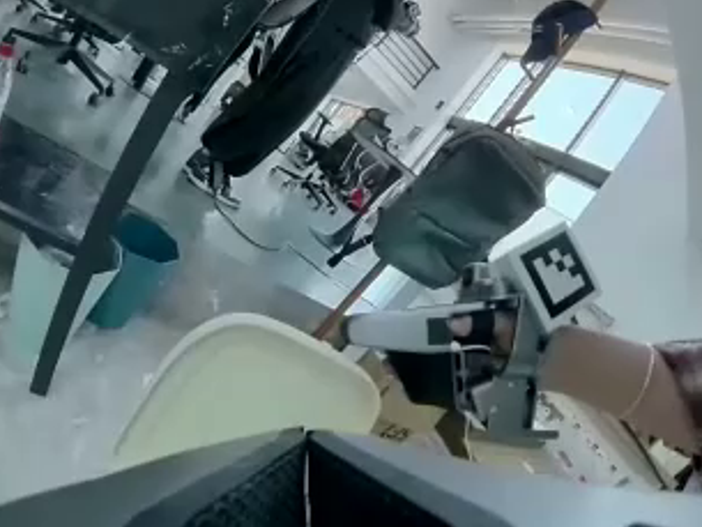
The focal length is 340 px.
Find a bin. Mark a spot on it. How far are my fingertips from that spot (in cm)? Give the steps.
Where the fingertips would meet: at (327, 419), depth ≈ 11.0 cm
Bin: at (146, 284), depth ≈ 87.6 cm
Ahead = object depth - fingertip depth = 87.6 - 11.0 = 76.6 cm
Right of the fingertips ≈ -43.0 cm
Down from the fingertips ≈ 1.1 cm
Straight-line distance = √(ahead² + right² + down²) = √(76.6² + (-43.0)² + 1.1²) = 87.9 cm
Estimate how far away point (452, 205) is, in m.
0.789
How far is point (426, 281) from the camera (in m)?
0.948
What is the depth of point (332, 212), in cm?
396.0
